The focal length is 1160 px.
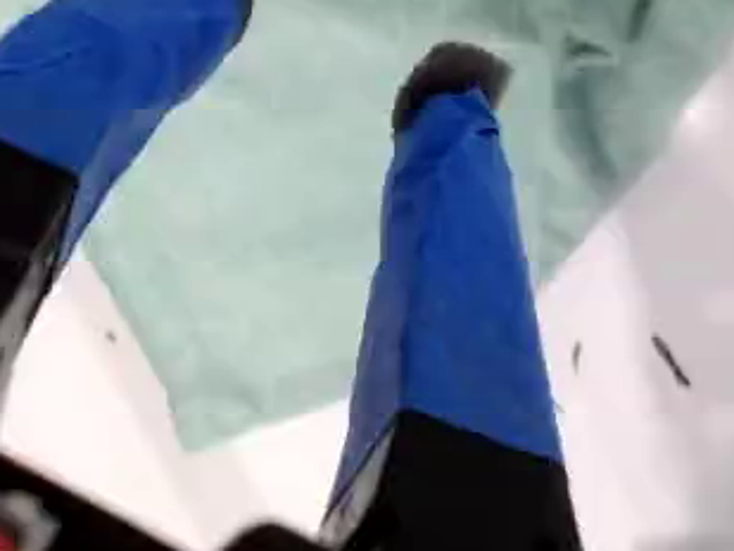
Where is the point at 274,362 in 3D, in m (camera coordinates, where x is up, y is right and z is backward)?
(-0.029, -0.031, -0.401)

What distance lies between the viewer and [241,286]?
0.392 meters

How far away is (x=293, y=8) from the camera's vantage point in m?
0.332

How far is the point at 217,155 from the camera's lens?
0.370m

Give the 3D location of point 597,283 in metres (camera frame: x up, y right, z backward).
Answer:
(-0.002, 0.064, -0.320)

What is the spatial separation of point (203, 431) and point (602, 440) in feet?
0.516

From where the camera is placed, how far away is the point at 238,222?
37.9cm

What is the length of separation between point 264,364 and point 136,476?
9.0cm

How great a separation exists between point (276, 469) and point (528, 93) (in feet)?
0.591

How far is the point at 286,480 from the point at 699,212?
191 millimetres

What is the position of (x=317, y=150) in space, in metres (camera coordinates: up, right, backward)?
(0.038, -0.015, -0.352)

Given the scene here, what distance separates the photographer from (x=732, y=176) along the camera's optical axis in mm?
288

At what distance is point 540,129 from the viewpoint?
309 mm

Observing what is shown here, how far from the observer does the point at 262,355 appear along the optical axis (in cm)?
40.2

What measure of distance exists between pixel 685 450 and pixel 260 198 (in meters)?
0.149

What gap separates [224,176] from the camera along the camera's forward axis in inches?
14.68

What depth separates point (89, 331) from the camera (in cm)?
44.2
